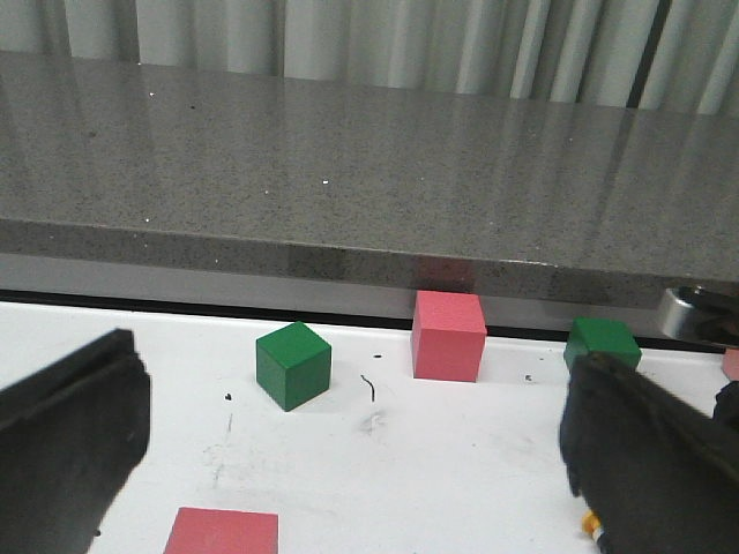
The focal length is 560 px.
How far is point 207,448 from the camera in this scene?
442mm

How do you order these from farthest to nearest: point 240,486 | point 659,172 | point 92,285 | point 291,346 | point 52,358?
point 659,172 → point 92,285 → point 52,358 → point 291,346 → point 240,486

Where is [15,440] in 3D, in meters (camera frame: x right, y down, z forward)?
(-0.040, 0.021, 0.065)

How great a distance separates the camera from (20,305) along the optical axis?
0.57m

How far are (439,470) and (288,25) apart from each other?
86.0 centimetres

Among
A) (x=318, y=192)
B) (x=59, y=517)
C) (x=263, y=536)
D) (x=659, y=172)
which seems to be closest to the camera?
(x=59, y=517)

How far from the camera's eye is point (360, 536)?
15.33 inches

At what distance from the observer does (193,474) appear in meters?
0.42

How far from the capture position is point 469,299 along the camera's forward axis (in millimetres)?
543

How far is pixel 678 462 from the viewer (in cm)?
7.2

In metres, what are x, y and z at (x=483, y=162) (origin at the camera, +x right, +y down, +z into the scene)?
(0.155, -0.123, 0.779)

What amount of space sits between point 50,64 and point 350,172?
66.1 cm

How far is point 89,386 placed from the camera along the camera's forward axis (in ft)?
0.25

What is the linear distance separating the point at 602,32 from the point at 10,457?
1.19m

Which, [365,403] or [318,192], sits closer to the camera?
[365,403]

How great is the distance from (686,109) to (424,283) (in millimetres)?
861

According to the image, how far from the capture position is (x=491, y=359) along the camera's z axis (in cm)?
56.1

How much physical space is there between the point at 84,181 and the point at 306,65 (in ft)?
1.84

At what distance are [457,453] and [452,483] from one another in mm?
29

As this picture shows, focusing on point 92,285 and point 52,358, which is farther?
point 92,285

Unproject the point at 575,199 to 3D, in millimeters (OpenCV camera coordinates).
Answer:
(251, -64, 696)

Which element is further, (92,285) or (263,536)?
(92,285)

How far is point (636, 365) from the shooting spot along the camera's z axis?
524mm
